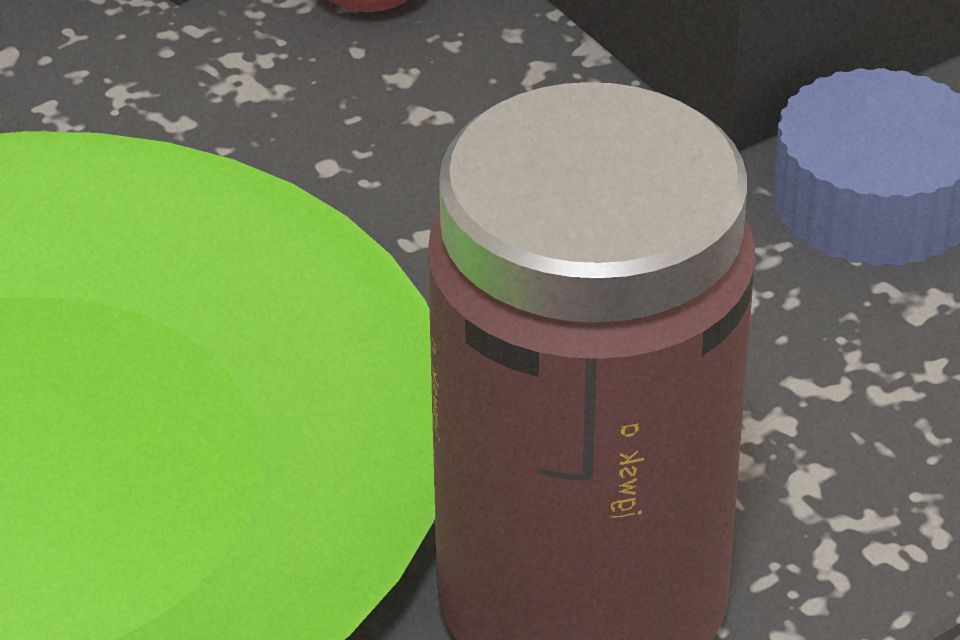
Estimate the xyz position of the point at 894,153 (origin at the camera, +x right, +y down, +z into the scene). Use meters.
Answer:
(0.106, -0.042, 0.690)

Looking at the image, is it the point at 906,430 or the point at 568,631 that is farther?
the point at 906,430

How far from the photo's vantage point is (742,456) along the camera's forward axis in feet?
2.105

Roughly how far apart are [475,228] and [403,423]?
0.403ft

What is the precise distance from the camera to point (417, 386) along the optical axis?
634mm

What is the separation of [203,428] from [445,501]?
9.7 centimetres

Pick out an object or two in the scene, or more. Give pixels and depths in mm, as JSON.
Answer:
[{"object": "cap", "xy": [871, 166], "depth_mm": 686}]

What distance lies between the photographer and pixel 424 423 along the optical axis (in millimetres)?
624

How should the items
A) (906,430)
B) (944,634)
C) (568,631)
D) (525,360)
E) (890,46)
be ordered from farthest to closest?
(890,46) > (906,430) > (944,634) > (568,631) > (525,360)

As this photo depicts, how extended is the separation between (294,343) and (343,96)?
0.113 meters

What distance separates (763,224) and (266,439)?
0.150 metres

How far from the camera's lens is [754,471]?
63.8 centimetres

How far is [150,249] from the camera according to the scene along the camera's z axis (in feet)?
2.244

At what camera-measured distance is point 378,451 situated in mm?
623

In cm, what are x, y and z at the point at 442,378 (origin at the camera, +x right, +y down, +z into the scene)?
(-0.8, 1.2, 54.4)

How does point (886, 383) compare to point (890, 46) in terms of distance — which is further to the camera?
point (890, 46)

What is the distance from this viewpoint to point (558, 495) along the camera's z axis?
539 millimetres

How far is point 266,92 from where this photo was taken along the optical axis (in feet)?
2.458
